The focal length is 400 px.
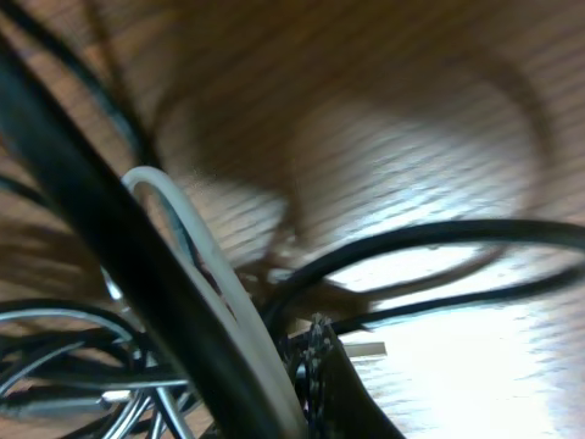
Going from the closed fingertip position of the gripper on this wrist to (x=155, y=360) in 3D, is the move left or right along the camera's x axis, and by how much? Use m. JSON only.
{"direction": "left", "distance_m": 0.044}

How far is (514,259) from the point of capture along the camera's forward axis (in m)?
0.106

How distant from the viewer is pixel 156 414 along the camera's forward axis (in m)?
0.132

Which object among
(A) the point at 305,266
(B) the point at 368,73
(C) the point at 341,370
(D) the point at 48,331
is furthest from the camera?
(D) the point at 48,331

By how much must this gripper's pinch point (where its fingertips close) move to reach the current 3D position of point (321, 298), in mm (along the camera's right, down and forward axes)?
(9, -11, 26)

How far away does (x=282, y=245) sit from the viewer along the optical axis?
11.4cm

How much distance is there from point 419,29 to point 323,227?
0.175ft

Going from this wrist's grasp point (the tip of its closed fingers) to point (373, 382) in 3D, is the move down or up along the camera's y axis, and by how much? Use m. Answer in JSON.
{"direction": "down", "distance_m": 0.020}

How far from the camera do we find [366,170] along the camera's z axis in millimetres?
101

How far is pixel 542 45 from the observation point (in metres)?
0.083

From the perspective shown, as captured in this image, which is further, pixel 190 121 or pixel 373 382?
pixel 373 382

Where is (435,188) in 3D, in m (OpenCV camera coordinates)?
(0.036, -0.008, 0.100)

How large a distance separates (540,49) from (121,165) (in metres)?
0.106

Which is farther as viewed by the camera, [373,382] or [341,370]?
[373,382]

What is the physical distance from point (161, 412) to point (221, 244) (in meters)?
0.060

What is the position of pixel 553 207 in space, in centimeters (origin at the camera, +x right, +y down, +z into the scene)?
(6.5, -0.3, 9.8)

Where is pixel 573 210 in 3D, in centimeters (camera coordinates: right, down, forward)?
(7.0, -0.2, 9.8)

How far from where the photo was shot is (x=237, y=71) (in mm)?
94

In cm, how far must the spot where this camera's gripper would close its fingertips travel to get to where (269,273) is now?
3.1

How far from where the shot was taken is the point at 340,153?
0.100 m

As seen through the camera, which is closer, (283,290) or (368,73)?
(368,73)

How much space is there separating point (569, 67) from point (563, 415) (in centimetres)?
10.9

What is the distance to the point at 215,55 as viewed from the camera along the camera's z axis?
93 mm

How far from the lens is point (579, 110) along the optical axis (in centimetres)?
8.8

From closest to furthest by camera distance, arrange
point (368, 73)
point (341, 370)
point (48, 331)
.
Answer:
point (341, 370)
point (368, 73)
point (48, 331)

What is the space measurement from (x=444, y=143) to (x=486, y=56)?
0.067 ft
